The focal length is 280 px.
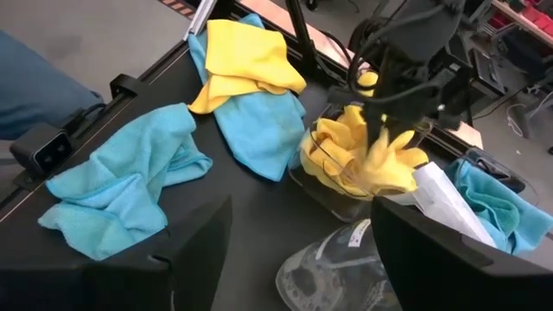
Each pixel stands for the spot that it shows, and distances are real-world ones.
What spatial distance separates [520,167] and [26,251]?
10.742ft

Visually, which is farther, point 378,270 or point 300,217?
point 300,217

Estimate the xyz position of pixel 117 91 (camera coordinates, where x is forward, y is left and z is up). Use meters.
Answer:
(0.428, 0.246, 0.101)

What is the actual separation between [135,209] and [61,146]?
11.4cm

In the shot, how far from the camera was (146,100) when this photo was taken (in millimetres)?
424

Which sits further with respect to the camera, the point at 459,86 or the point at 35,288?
the point at 459,86

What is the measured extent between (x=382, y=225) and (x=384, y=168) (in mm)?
331

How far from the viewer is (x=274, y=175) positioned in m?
0.437

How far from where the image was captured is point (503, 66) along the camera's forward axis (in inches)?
114.06

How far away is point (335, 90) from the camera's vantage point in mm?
385

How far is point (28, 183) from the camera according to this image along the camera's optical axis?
1.029ft

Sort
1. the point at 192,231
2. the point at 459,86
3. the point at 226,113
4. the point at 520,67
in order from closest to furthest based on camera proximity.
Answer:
the point at 192,231 < the point at 226,113 < the point at 459,86 < the point at 520,67

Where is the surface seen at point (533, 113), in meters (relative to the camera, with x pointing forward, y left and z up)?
(2.931, -2.690, 0.460)

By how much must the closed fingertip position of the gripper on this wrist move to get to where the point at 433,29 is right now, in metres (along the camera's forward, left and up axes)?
(0.174, -0.147, 0.148)

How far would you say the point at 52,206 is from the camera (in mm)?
312

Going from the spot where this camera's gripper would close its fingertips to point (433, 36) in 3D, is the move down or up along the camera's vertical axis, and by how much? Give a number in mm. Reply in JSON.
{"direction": "up", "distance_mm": 142}

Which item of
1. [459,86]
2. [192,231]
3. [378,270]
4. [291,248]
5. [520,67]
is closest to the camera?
[192,231]

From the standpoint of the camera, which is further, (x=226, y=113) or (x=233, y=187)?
(x=226, y=113)

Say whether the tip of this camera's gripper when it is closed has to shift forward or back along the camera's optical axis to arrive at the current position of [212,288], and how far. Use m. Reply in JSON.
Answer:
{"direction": "back", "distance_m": 0.027}

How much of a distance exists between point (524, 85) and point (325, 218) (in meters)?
3.804

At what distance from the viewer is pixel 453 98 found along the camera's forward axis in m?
2.059

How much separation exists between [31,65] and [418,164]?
0.812 metres

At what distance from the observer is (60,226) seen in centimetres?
27.6

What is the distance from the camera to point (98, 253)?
282 millimetres

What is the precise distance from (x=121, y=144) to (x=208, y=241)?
313 millimetres

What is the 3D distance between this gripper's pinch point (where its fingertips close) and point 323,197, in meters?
0.352

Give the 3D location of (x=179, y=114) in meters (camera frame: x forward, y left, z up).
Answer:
(0.364, 0.128, 0.055)
